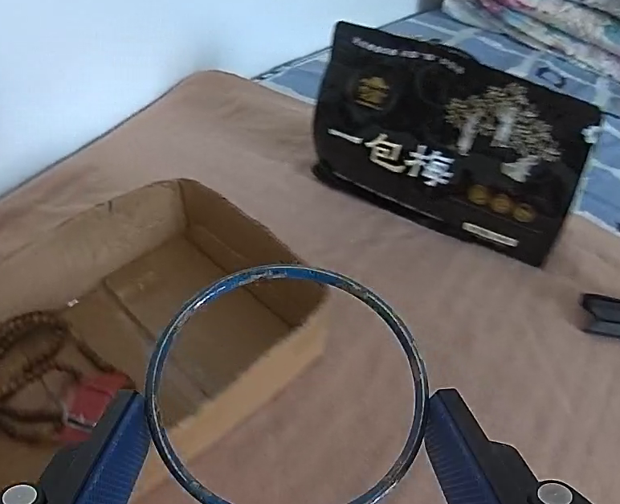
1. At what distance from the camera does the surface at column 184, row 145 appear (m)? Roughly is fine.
It's 0.51 meters away.
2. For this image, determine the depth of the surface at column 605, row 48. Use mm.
It's about 814 millimeters away.
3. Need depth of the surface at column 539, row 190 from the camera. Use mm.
It's about 369 millimeters away.
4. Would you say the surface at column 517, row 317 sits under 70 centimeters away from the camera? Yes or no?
yes
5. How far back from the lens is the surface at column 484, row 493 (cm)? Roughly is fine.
The camera is 8 centimeters from the surface at column 484, row 493.
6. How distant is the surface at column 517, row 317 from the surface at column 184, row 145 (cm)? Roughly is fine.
Estimated: 37 centimeters.
